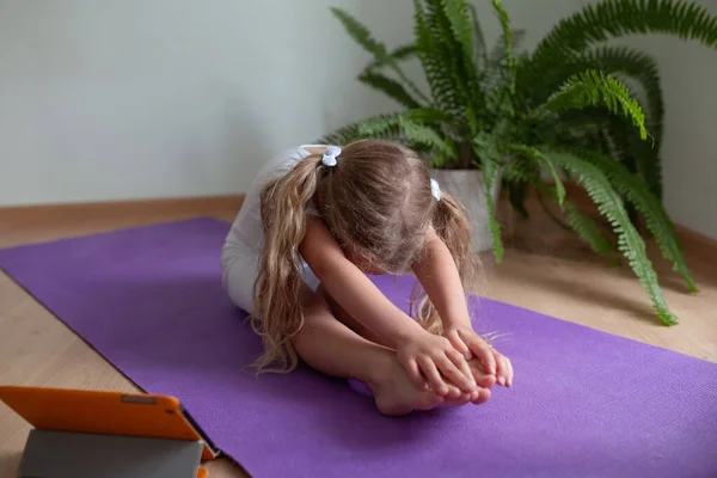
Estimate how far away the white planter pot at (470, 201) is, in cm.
167.3
